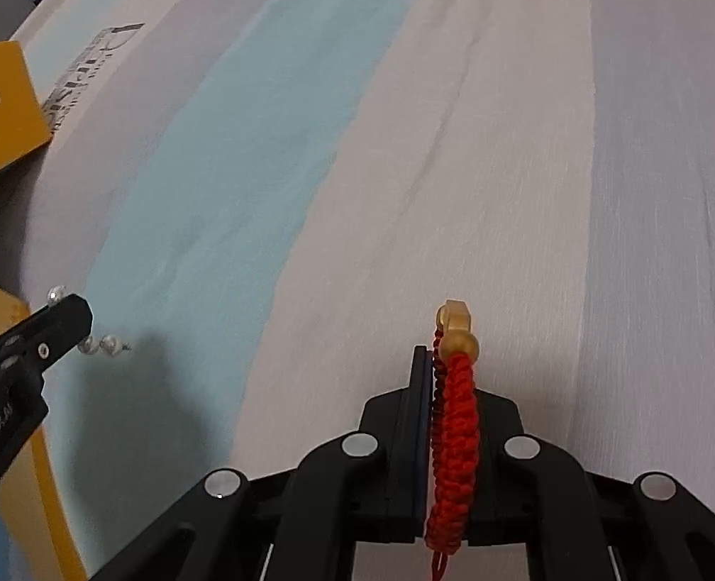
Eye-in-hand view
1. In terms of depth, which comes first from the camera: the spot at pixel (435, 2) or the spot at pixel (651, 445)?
Going with the spot at pixel (651, 445).
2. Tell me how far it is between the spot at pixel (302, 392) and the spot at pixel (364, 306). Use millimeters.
Around 51mm, point to point.
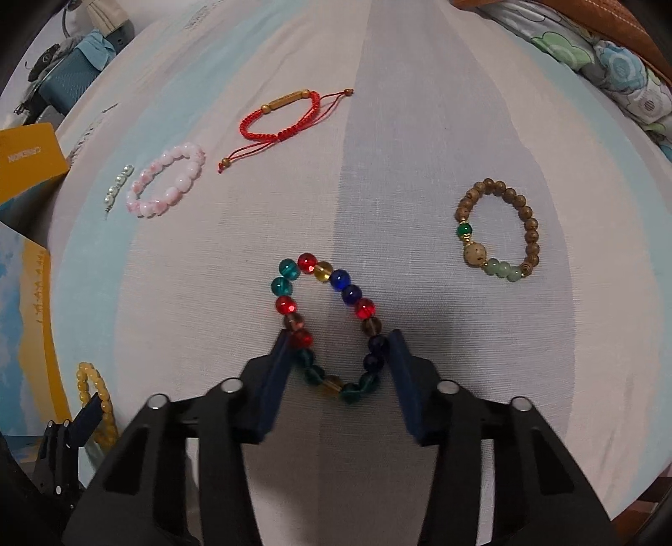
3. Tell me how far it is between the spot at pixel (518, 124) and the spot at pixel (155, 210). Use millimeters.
Around 305mm, point to point.
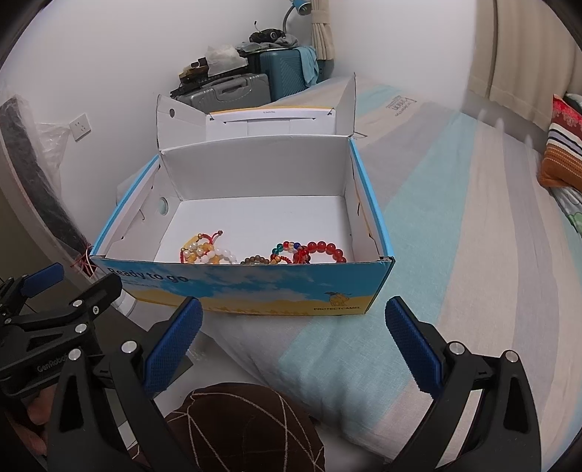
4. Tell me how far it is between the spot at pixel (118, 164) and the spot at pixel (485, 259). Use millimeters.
Around 1307mm, point to point.
